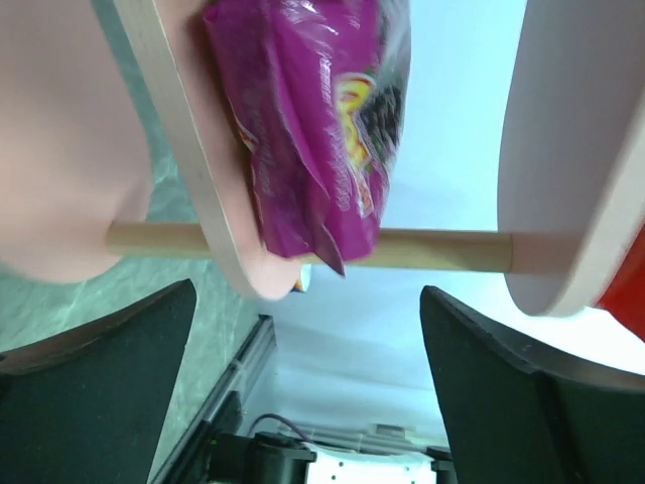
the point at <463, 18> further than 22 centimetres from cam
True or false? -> true
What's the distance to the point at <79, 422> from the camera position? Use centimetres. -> 8.0 centimetres
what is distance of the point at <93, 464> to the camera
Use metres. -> 0.085 metres
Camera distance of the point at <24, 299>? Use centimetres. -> 29.1 centimetres
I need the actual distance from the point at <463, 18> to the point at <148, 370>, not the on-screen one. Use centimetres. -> 60.7 centimetres
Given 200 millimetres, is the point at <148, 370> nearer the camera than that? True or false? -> true
